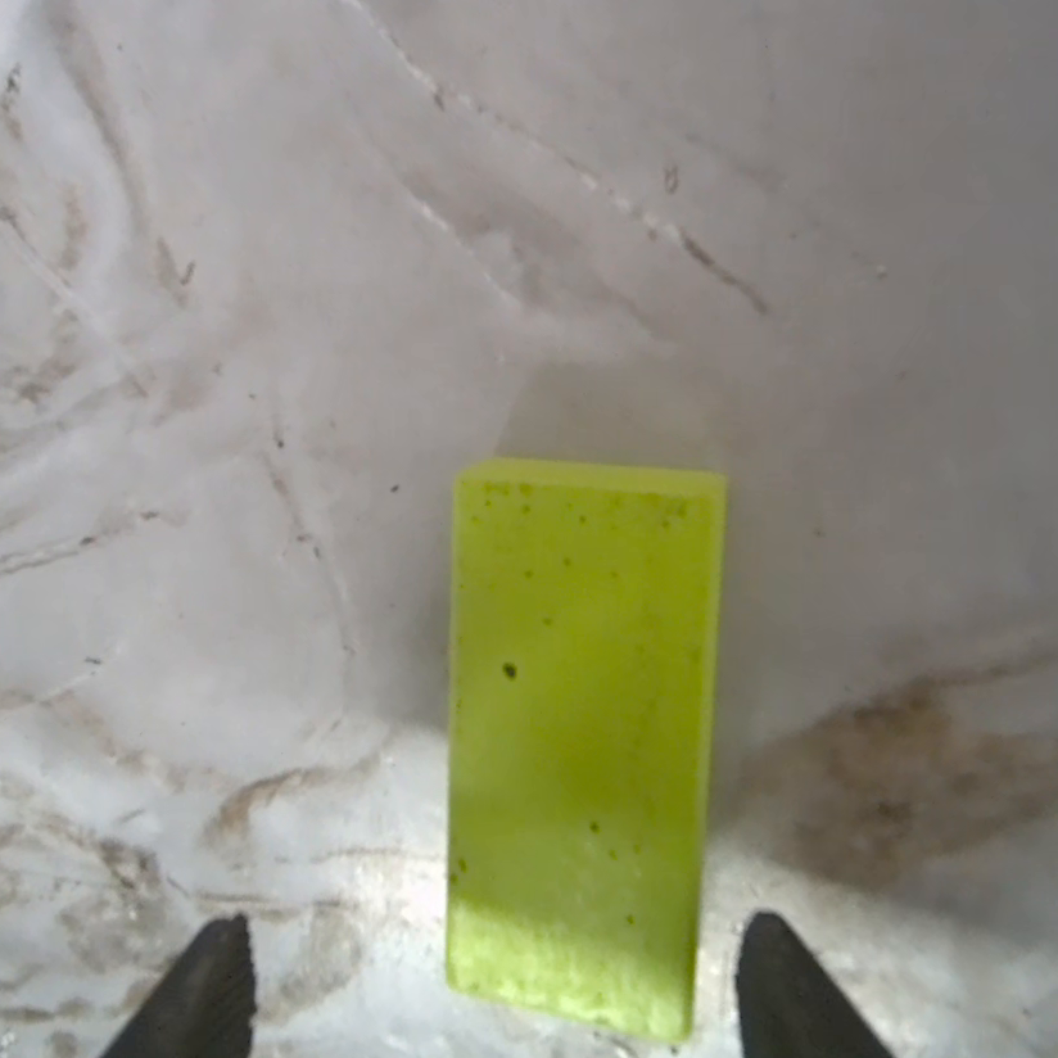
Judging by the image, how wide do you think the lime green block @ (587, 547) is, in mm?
27 millimeters
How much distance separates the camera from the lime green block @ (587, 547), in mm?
90 millimeters
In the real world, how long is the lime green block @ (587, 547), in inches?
2.2 inches
